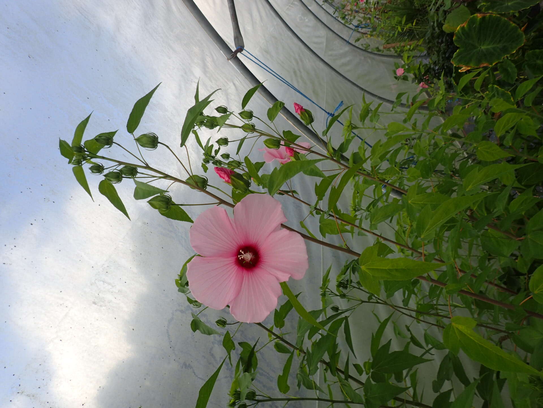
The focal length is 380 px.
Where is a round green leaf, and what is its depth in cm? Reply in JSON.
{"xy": [485, 40], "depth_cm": 103.4}
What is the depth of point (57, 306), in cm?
67.5
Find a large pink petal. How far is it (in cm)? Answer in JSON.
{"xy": [214, 280], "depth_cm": 47.4}
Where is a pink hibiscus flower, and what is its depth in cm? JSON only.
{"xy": [244, 258], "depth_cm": 48.7}
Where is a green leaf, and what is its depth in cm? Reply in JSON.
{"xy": [485, 348], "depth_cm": 33.6}
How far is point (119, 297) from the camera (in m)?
0.741
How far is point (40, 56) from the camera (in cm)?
76.8
